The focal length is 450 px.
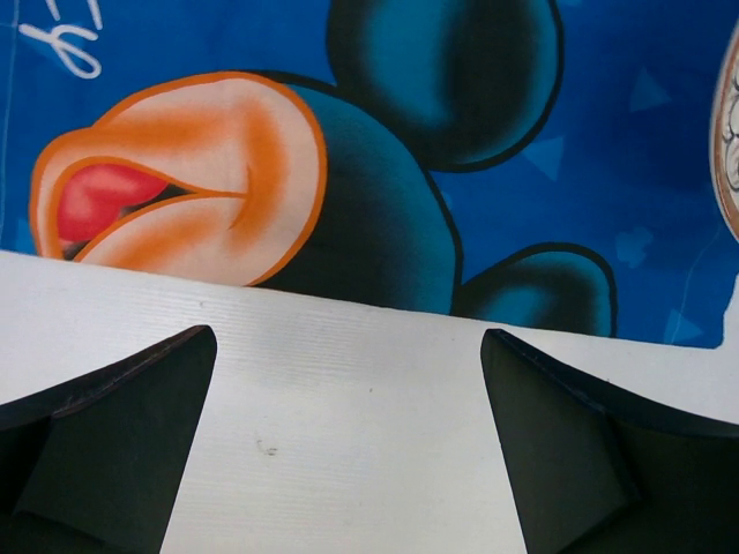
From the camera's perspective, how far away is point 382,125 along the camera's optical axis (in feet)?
0.947

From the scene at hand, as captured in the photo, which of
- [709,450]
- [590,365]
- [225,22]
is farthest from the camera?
[590,365]

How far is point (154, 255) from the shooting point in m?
0.289

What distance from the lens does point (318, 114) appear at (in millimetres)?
281

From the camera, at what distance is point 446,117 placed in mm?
295

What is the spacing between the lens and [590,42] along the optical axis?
0.303 m

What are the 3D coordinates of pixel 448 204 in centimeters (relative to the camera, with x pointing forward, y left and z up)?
(30.6, -5.7, 5.4)

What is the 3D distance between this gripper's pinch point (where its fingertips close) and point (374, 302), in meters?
0.169

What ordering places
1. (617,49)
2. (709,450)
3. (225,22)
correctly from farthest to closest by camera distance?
(617,49), (225,22), (709,450)

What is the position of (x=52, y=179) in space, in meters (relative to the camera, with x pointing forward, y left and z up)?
(0.271, 0.190, 0.064)

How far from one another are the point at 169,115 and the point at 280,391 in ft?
0.639

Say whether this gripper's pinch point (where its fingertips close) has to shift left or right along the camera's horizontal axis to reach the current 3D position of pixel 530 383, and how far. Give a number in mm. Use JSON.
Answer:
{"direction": "right", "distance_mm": 44}

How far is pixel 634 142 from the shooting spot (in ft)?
1.055

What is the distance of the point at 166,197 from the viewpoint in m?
0.282

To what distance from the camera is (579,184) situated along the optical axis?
0.321m

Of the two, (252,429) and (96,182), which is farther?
(252,429)

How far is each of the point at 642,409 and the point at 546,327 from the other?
278 millimetres

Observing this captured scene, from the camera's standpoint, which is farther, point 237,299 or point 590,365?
point 590,365

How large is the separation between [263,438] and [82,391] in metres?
0.256

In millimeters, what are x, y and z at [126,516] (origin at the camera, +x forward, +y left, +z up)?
(96, 51, -50)

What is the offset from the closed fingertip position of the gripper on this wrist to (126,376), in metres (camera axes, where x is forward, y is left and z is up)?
(-0.052, 0.047, -0.003)

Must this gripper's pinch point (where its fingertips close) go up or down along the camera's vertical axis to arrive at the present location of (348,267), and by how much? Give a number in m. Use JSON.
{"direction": "up", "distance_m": 0.029}

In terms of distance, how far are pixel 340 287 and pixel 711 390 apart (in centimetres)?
33.2

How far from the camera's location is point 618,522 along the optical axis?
7.1 centimetres

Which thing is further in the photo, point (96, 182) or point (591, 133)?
point (591, 133)

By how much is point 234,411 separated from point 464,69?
28.0 cm

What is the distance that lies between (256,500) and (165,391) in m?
0.262
